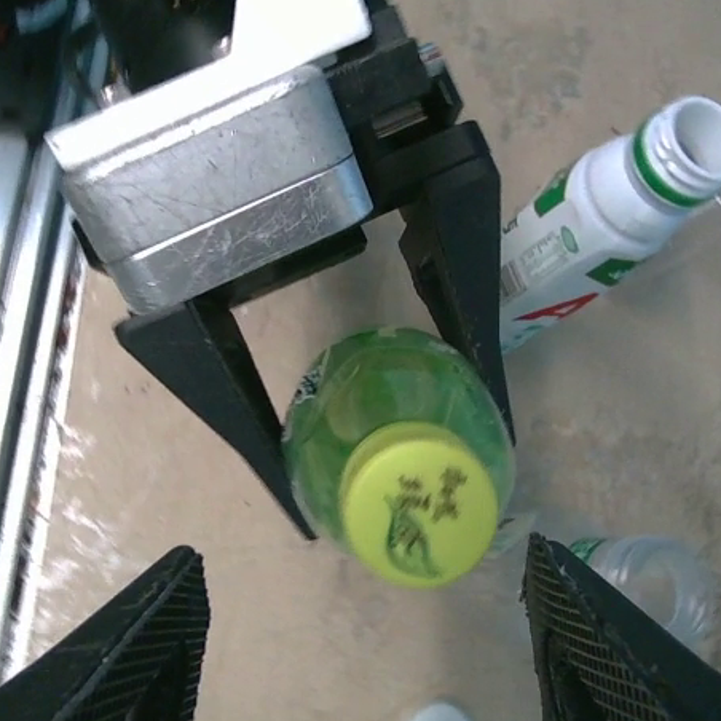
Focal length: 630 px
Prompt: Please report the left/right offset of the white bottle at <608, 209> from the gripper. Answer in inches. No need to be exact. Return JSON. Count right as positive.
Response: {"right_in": 4}

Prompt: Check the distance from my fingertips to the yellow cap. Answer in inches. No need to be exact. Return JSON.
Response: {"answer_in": 1}

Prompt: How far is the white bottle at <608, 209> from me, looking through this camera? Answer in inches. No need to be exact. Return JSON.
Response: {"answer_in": 10}

